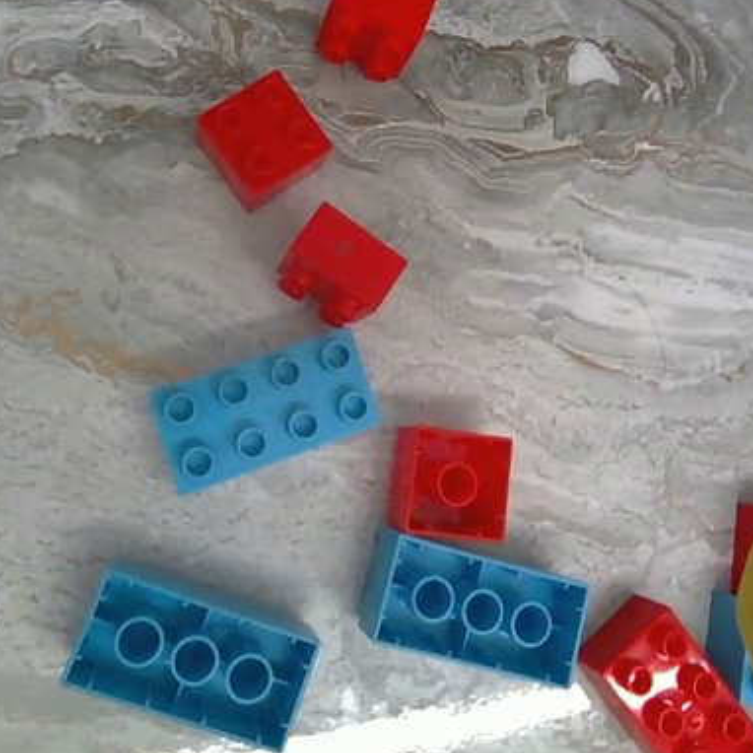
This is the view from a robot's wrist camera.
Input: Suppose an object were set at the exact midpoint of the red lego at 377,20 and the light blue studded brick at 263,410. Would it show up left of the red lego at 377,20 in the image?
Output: yes
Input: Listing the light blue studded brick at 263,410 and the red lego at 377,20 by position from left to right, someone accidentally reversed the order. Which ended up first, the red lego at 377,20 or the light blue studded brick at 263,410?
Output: the red lego
